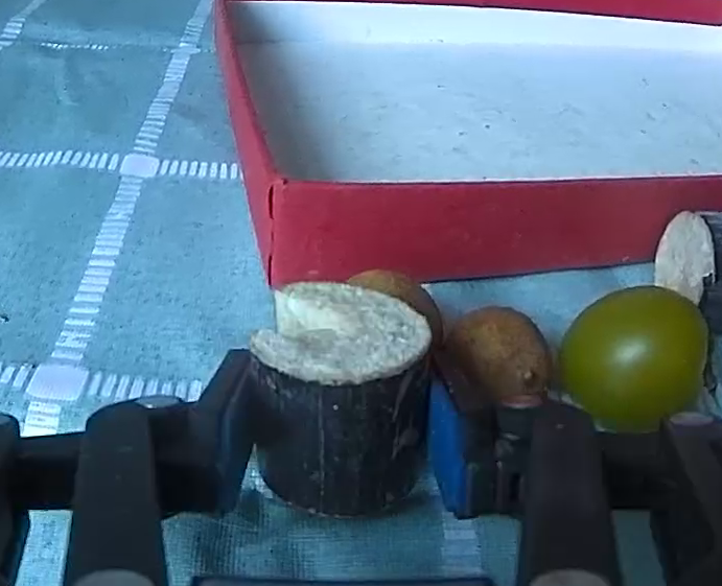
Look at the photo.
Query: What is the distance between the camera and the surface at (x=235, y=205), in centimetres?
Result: ~24.4 centimetres
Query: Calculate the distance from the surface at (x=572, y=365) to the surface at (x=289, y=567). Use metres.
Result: ~0.078 metres
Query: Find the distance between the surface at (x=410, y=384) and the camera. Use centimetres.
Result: ~13.1 centimetres
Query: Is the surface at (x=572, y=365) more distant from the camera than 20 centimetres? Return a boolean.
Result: false
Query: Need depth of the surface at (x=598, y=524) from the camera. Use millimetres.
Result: ~76 millimetres
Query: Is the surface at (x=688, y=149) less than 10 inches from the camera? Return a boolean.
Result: false
